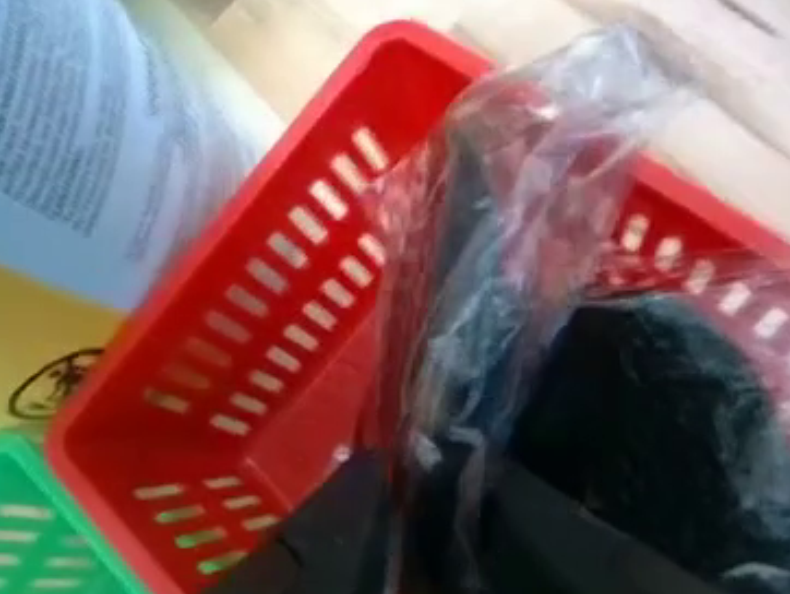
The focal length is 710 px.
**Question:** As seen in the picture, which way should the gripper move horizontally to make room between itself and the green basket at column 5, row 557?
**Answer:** right

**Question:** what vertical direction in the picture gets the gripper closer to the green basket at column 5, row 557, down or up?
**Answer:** down

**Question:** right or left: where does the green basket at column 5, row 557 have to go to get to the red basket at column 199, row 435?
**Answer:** right

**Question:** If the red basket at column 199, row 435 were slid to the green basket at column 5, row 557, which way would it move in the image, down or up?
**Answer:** down

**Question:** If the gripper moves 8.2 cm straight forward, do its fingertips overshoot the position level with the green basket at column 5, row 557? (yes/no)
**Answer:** yes

